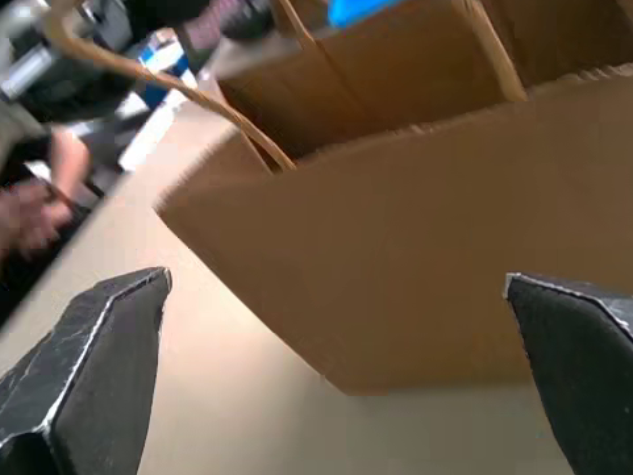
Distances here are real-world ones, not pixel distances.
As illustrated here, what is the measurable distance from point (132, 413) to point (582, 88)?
0.119m

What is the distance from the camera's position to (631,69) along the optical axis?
0.118 meters

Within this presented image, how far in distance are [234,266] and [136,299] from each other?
0.120 meters

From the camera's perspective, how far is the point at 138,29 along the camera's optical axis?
0.262 m

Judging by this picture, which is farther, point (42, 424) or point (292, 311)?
point (292, 311)

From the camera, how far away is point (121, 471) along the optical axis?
0.236ft

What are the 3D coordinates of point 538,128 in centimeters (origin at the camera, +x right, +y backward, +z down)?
(5.6, -13.2, -2.8)

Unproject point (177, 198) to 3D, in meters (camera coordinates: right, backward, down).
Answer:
(-0.051, -0.189, -0.015)

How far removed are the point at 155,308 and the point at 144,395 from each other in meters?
0.017

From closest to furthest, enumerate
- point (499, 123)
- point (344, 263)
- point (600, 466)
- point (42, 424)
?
point (42, 424) → point (600, 466) → point (499, 123) → point (344, 263)

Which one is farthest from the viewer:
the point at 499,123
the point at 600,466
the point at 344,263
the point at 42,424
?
the point at 344,263

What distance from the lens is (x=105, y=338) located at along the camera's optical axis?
69mm

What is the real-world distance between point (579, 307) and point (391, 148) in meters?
0.080

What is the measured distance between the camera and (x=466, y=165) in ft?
0.477

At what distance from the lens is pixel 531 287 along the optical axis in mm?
96

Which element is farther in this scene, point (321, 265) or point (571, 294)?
point (321, 265)

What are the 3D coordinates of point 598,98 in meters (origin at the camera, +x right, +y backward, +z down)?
(0.067, -0.123, -0.033)

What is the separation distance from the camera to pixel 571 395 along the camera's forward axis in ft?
0.271

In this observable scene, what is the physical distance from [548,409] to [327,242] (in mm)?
106

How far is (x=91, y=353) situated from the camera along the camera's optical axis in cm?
6.5

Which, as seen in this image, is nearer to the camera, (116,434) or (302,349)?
(116,434)

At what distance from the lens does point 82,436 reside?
0.199 feet

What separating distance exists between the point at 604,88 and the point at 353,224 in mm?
84
